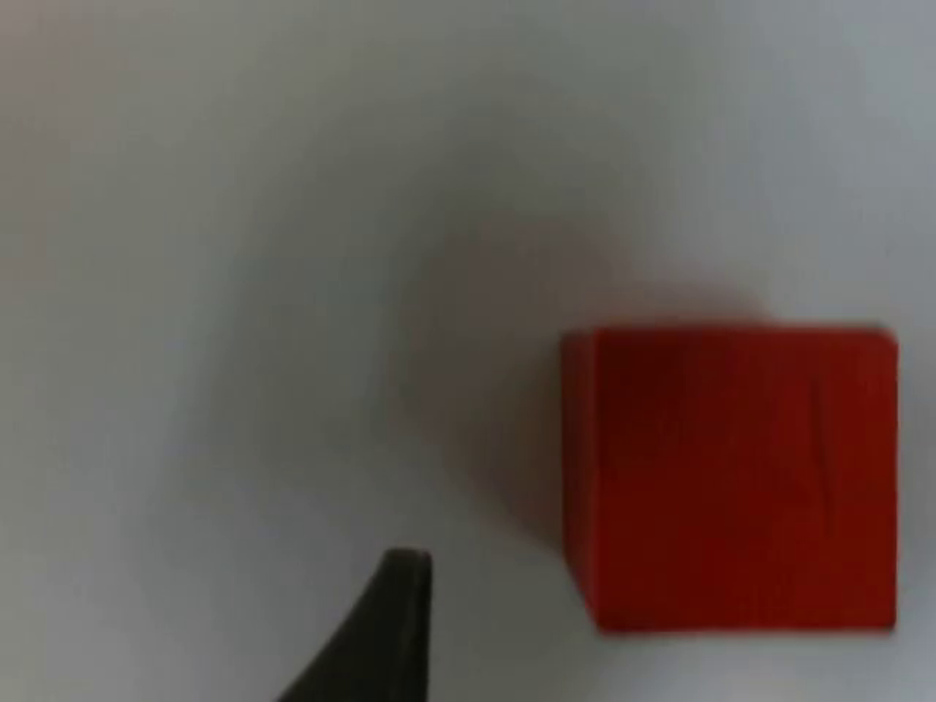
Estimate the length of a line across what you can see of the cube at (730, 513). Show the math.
Real size ≈ 5.0 cm
Edge pixels: (729, 325), (731, 630)
Size in pixels = √((731 - 729)² + (630 - 325)²) = 305 px
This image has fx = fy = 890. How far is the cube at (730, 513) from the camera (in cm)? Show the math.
Distance = focal length × real size / size in pixels = 890 × 5.0 / 305 = 14.6 cm
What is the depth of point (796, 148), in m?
0.20
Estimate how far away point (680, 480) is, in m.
0.15
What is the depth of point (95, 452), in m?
0.20
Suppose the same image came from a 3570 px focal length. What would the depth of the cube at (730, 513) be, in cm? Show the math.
Distance = focal length × real size / size in pixels = 3570 × 5.0 / 305 = 58.5 cm
